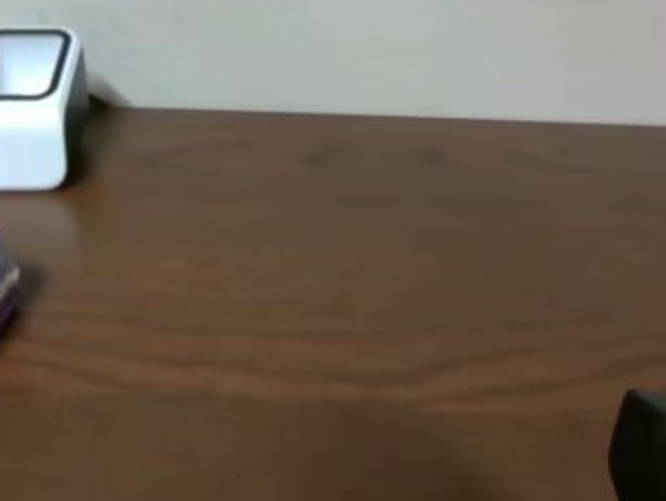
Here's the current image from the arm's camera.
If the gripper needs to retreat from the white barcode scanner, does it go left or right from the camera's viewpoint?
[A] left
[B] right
[B] right
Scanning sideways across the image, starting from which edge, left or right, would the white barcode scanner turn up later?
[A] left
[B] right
[B] right
